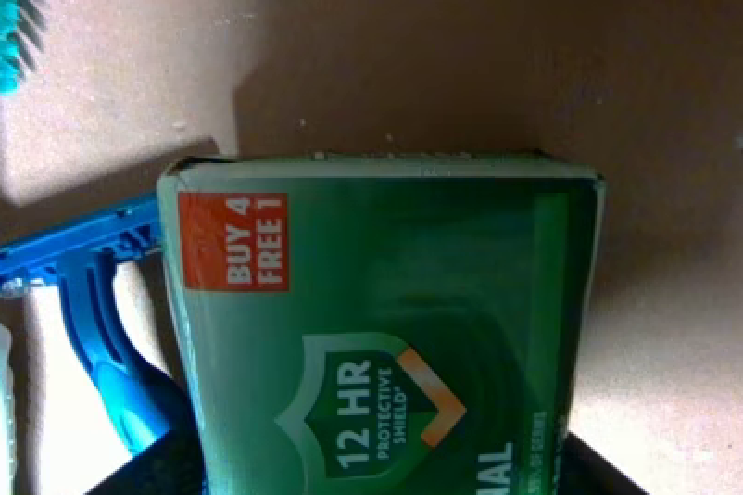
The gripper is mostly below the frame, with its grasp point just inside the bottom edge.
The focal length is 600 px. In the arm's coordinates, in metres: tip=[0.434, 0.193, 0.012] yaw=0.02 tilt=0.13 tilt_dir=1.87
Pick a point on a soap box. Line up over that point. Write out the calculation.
Soap box: pixel (378, 277)
Going straight down, the gripper lands at: (369, 477)
Offset right in the image ≈ 0.002 m
Offset up in the image ≈ 0.039 m
Image right, in the arm's axes = (cos(yaw), sin(yaw)) = (cos(0.02), sin(0.02)) = (1.000, 0.020)
Image up, in the arm's axes = (-sin(yaw), cos(yaw)) = (-0.020, 1.000)
Move = offset right × image right + offset up × image up = 0.002 × (1.000, 0.020) + 0.039 × (-0.020, 1.000) = (0.001, 0.039) m
Goal = tip + move = (0.434, 0.193) + (0.001, 0.039) = (0.435, 0.232) m
Length of the move = √(0.001² + 0.039²) = 0.039 m
Lined up to begin with (within 0.02 m)? 0.039 ≥ 0.02, so no
